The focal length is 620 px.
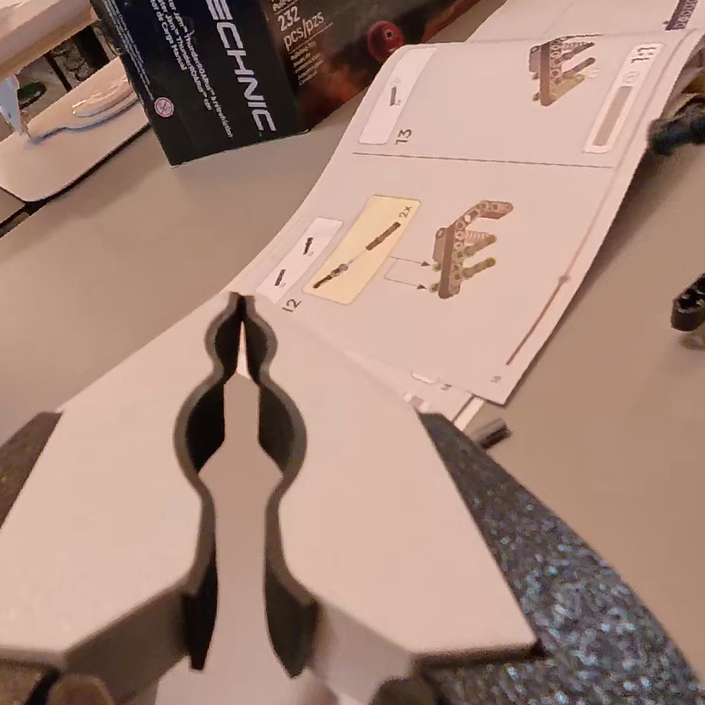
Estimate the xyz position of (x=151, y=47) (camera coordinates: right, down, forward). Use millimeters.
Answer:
(-112, -163, 320)

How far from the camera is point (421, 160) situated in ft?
0.899

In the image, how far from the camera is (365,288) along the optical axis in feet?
0.819

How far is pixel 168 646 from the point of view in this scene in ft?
0.221

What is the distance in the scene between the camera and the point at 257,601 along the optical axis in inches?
6.86

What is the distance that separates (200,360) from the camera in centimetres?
10.6

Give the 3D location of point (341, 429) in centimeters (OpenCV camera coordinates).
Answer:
(-0.3, 1.2, 9.5)

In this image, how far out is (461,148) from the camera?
26.6 cm

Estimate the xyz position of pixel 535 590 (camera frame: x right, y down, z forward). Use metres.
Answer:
(0.019, 0.027, 0.075)

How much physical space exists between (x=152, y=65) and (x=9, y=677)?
341mm

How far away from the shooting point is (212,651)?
0.167m

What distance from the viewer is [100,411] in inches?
3.59

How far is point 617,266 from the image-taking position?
0.226 meters
